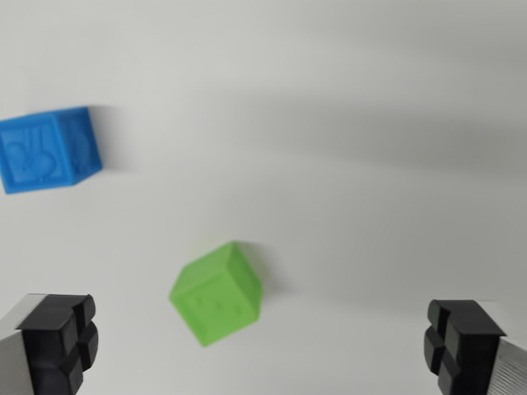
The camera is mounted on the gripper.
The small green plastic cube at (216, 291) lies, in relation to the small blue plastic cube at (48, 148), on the right side of it in the image.
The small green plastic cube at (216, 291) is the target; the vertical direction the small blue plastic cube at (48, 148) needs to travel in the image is down.
